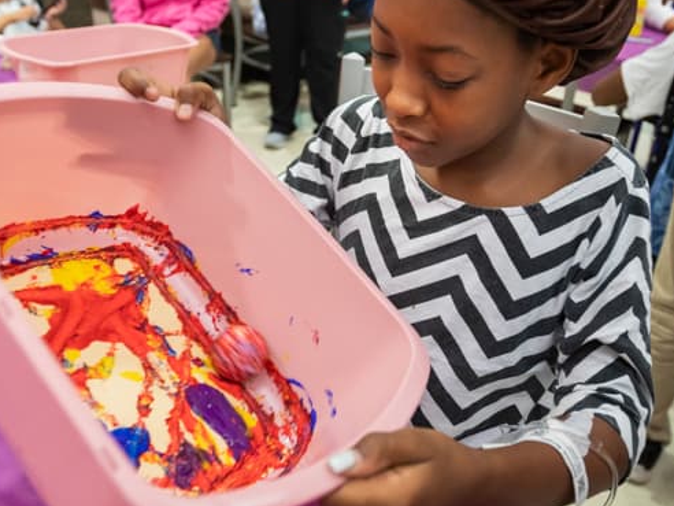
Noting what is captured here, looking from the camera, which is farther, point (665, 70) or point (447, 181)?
point (665, 70)

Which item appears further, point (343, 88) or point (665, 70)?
point (665, 70)

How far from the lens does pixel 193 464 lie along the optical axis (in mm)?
650

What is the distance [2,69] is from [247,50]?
2382mm

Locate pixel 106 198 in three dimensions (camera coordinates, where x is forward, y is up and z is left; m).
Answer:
(0.85, 0.07, 0.31)

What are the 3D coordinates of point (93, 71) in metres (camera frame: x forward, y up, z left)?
(1.13, 0.32, 0.44)

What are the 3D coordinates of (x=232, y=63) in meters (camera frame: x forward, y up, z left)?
(3.85, 1.16, 0.64)

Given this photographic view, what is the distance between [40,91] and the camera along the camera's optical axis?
2.27ft

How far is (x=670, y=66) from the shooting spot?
147cm

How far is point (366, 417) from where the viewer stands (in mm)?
546

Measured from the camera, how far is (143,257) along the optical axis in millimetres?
892

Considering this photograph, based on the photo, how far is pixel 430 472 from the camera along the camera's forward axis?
1.42 feet

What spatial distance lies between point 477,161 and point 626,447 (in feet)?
0.99

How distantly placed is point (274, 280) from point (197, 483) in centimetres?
22

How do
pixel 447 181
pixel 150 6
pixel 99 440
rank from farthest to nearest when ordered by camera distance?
pixel 150 6 → pixel 447 181 → pixel 99 440

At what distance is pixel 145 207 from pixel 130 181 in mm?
47

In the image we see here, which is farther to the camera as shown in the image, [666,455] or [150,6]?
[150,6]

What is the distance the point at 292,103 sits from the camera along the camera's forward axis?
10.1ft

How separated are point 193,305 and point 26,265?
22cm

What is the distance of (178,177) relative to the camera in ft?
2.71

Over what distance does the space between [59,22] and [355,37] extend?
1553 mm

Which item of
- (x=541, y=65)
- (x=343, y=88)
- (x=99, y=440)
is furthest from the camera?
(x=343, y=88)

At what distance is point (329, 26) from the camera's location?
2.83 meters
